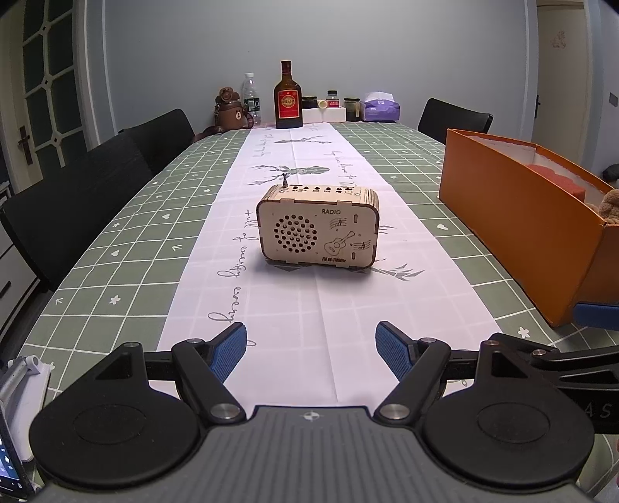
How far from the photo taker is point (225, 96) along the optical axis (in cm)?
91.5

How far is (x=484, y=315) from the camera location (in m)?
0.225

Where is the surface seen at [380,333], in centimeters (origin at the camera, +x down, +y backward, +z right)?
(3.7, -13.5, 3.3)

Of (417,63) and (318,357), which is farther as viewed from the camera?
(417,63)

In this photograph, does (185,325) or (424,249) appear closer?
(185,325)

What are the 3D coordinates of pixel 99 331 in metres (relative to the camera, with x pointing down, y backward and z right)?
(0.070, -0.216, -0.204)

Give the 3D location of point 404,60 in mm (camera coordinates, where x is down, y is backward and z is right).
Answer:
(-832, -962, 389)

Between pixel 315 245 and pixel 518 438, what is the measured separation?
24.5 cm

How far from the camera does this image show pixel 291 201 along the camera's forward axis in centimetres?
25.5

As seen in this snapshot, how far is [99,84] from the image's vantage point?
0.831 meters

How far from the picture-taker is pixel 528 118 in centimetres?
110.7

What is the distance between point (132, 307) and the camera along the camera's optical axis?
0.799 ft

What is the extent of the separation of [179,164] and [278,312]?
573 mm

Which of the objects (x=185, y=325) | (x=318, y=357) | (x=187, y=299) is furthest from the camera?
(x=187, y=299)

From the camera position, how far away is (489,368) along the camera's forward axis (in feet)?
0.233

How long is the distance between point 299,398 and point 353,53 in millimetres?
1203

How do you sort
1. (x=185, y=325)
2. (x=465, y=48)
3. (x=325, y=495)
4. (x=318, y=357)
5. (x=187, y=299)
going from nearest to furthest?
(x=325, y=495), (x=318, y=357), (x=185, y=325), (x=187, y=299), (x=465, y=48)

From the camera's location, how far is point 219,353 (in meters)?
0.106

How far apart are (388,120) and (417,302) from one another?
1012 mm

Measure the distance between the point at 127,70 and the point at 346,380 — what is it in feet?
4.430

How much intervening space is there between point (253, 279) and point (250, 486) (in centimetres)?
24.5

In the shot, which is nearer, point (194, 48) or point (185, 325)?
point (185, 325)

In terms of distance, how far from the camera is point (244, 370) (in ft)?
0.634
